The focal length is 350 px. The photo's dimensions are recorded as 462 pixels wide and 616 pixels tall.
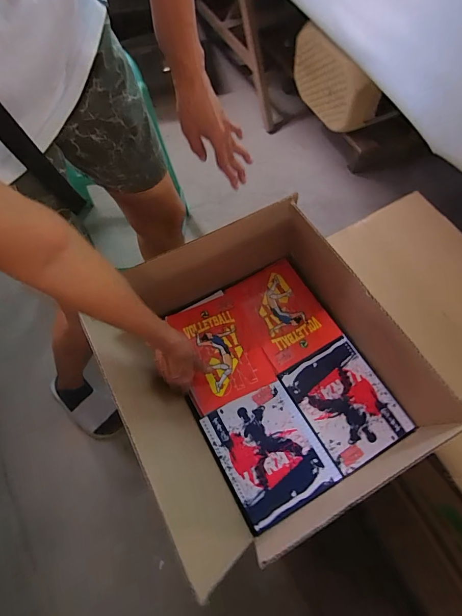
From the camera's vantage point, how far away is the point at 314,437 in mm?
606

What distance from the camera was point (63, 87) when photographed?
0.42m

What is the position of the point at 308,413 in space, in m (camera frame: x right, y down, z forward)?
(0.136, 0.187, 0.623)

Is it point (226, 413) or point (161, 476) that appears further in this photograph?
point (226, 413)

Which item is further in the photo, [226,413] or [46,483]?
[46,483]

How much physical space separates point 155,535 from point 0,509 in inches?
16.64

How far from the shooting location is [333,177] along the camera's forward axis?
143.0 cm

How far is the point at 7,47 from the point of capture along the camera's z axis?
0.31 metres

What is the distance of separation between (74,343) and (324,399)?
53.7cm

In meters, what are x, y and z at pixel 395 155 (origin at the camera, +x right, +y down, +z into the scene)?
(0.634, -0.587, 1.356)

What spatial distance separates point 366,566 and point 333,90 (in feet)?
4.51

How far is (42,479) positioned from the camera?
3.311ft

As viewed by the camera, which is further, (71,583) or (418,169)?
(418,169)

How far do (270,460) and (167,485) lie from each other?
0.20 meters

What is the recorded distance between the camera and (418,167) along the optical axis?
4.271 ft

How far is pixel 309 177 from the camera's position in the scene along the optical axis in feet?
4.74

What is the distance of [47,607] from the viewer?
860 millimetres

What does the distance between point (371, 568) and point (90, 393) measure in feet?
2.73

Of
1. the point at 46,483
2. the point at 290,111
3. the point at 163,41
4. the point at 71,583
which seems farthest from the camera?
the point at 290,111

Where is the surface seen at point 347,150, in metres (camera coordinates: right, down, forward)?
(0.470, -0.637, 1.423)

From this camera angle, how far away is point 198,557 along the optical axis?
42.2cm

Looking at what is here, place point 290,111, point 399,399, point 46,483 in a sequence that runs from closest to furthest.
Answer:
point 399,399, point 46,483, point 290,111

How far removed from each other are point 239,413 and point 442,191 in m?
1.11
